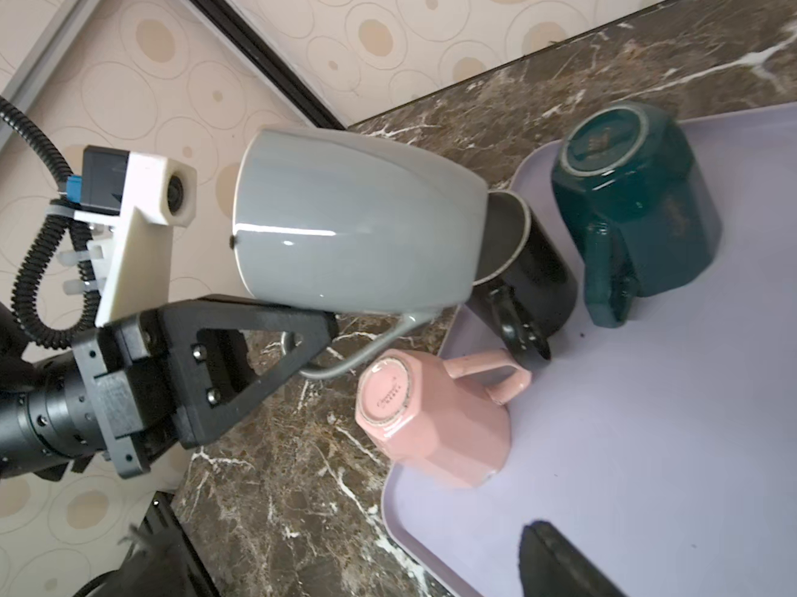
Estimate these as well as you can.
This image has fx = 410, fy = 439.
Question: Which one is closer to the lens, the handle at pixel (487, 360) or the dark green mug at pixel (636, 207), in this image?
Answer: The dark green mug

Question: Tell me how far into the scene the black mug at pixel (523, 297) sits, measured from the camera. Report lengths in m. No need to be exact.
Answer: ~0.29 metres

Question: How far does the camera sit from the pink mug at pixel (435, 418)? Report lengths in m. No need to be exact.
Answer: ~0.26 metres

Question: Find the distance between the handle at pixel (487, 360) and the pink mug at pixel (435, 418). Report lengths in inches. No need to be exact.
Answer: ~2 inches

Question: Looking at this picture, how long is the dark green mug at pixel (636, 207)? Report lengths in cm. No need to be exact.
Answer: ~12 centimetres

